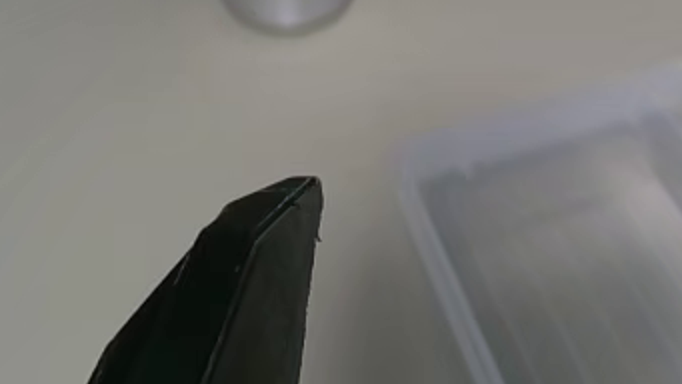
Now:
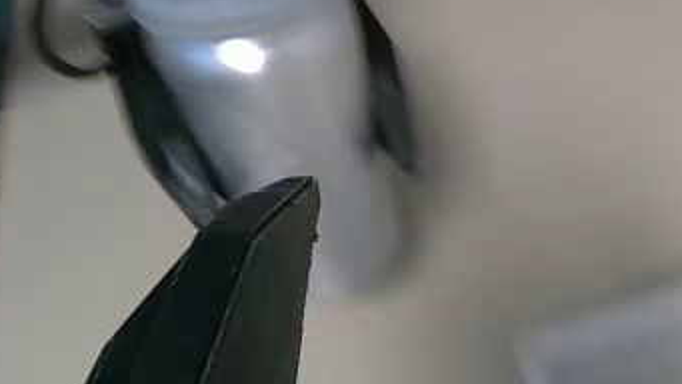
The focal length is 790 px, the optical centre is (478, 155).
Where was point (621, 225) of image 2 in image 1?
[510, 60]
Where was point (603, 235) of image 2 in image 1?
[491, 69]
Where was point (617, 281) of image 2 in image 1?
[504, 110]
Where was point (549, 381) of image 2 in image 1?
[428, 202]
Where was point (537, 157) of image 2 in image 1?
out of view
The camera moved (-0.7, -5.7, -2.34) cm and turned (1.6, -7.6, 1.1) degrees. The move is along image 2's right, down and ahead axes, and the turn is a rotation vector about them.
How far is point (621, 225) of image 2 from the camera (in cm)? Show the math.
In image 1: (510, 60)
Lens distortion: small
With the camera's turn undone = (510, 60) rotated by (-1.6, 7.6, -1.1) degrees = (614, 80)
Shift in y = 80 - 225 = -145 px
Pixels from centre = 80 - 155 = -75 px
Depth = (focal length × move down - pixels from centre × move ahead) / shift = (790 × (-5.7) - (-75) × (-2.34)) / (-145) = (-4503 - 175.5) / (-145) = -4678.5 / (-145) = 32.3 cm
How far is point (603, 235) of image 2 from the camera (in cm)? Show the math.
In image 1: (491, 69)
Lens distortion: small
With the camera's turn undone = (491, 69) rotated by (-1.6, 7.6, -1.1) degrees = (595, 89)
Shift in y = 89 - 235 = -146 px
Pixels from centre = 89 - 155 = -66 px
Depth = (focal length × move down - pixels from centre × move ahead) / shift = (790 × (-5.7) - (-66) × (-2.34)) / (-146) = (-4503 - 154.44) / (-146) = -4657.44 / (-146) = 31.9 cm
